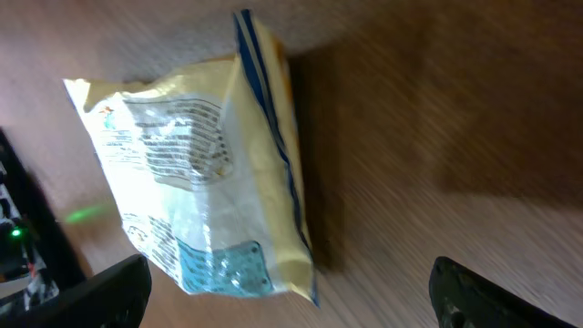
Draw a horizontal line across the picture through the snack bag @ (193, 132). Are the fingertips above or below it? Below.
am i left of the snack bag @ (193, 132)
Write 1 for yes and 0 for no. 0
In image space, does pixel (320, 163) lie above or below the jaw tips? Above.
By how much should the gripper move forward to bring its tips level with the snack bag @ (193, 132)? 0.047 m.
